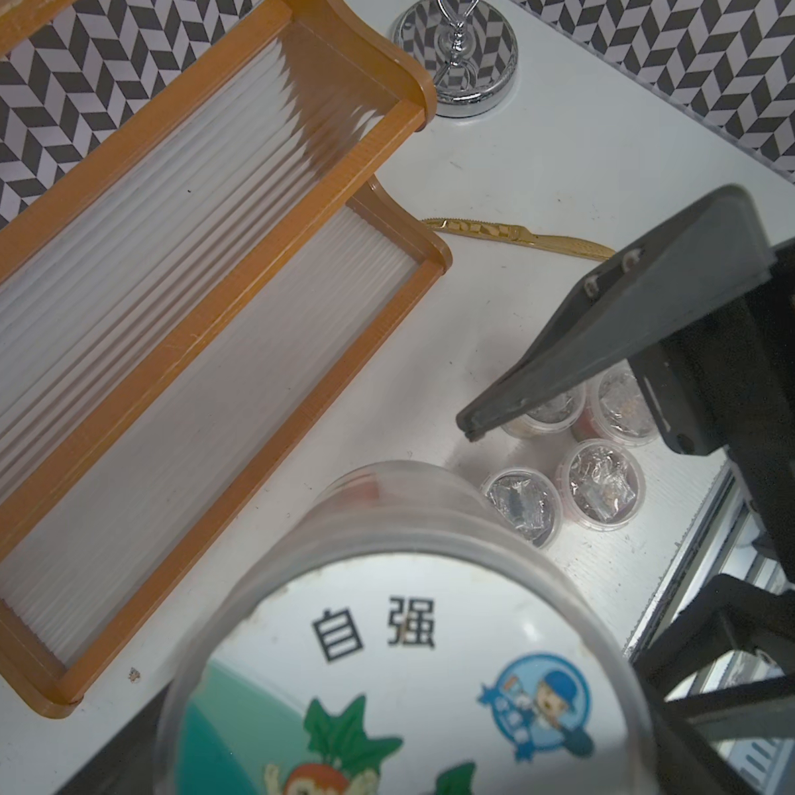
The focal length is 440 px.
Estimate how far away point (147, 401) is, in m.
0.269
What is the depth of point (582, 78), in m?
0.525
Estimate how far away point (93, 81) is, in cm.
45.1
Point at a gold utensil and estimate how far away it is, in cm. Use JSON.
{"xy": [509, 233], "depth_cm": 47.0}
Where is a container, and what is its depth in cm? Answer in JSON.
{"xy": [601, 473], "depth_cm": 36.0}
